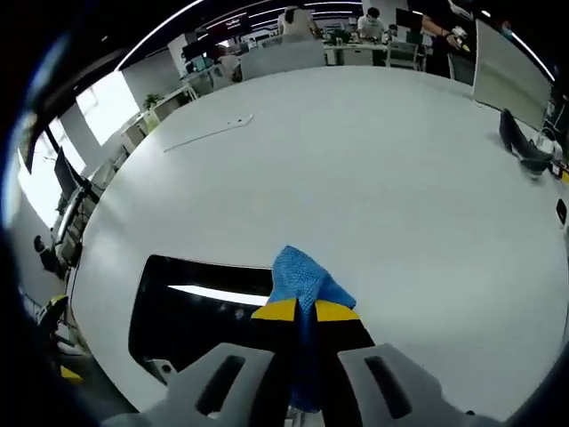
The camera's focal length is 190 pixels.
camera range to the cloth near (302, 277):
10.9 centimeters.
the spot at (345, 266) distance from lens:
15.9 centimeters.
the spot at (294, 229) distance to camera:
19.2 centimeters.
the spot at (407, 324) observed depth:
11.6 centimeters.
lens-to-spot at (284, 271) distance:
11.5 centimeters.
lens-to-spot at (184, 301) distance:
15.9 centimeters.
